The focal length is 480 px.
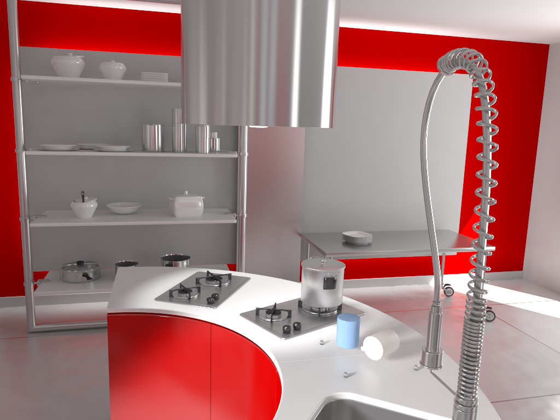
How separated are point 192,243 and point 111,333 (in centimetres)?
228

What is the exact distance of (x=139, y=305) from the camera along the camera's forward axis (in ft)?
6.81

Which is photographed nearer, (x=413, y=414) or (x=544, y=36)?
(x=413, y=414)

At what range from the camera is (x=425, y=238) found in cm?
442

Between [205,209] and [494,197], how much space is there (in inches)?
127

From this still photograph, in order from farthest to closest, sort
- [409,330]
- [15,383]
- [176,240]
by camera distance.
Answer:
[176,240] → [15,383] → [409,330]

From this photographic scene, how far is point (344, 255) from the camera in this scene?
12.7 ft

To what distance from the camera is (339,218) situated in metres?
4.62

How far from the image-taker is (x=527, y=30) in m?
4.51

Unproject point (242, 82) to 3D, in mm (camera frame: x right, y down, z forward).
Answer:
(-134, -453, 1730)

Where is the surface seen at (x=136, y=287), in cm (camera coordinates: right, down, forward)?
(-68, 37, 230)

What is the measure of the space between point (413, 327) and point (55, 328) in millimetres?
2921

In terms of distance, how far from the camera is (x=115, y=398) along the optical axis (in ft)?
6.91

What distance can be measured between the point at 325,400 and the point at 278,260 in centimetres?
306

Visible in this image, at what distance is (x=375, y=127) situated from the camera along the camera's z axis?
455 cm

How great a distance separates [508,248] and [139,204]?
4.07 metres

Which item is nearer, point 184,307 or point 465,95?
point 184,307

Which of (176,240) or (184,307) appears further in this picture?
(176,240)

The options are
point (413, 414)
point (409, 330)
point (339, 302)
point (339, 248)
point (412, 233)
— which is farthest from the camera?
point (412, 233)

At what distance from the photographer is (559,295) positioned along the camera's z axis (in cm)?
507

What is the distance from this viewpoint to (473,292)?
830 millimetres

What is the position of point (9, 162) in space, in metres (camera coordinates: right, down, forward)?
(-2.30, -0.40, 4.12)

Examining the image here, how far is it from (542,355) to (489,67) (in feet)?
9.66
